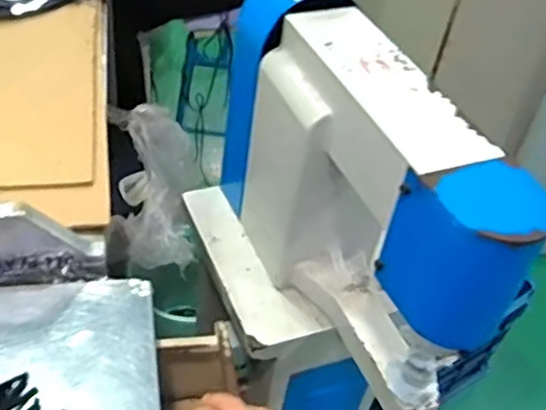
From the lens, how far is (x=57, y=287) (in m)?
0.691

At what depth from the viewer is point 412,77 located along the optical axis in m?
0.688

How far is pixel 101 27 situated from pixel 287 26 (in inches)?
15.64

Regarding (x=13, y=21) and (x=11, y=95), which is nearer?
(x=11, y=95)

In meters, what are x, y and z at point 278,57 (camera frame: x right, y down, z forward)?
(0.005, -0.166, 0.761)

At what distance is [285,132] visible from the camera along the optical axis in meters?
0.775

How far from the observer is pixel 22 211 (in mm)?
649

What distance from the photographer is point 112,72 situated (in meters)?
1.641

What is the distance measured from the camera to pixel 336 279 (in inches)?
33.51

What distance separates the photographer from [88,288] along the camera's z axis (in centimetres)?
69.4

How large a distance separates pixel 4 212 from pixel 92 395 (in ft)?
0.648

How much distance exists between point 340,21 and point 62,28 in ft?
1.522

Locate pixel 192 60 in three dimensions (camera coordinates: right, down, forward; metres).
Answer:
(-0.226, -0.403, 1.861)

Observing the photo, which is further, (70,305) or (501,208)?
(70,305)

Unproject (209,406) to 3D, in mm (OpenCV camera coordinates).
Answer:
(-56, 177, 584)

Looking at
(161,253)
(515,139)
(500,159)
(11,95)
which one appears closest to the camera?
(500,159)

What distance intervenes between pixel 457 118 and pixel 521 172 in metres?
0.082

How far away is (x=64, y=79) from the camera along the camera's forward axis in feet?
2.997

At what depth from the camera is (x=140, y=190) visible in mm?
1471

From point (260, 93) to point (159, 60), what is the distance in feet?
5.195

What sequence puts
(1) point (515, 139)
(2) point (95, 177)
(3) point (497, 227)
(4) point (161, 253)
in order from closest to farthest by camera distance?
(3) point (497, 227) < (2) point (95, 177) < (4) point (161, 253) < (1) point (515, 139)

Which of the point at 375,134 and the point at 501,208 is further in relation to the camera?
the point at 375,134

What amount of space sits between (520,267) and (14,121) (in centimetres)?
62.1
